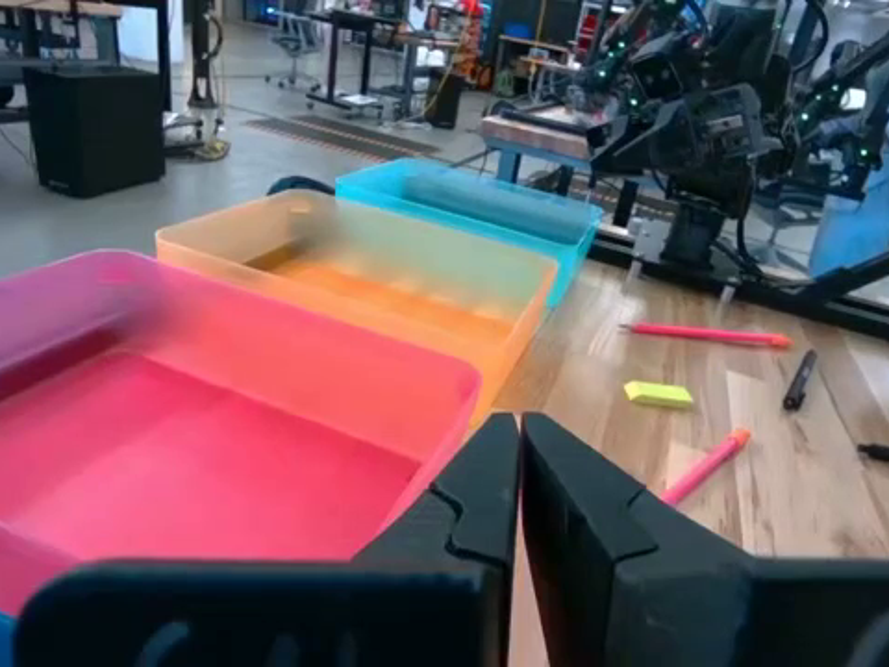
TCP approach offset of the pink bin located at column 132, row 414: 203mm
jaw tip to the pink pencil located at column 734, row 443 distance: 345mm
the pink bin left-right relation to gripper: Left
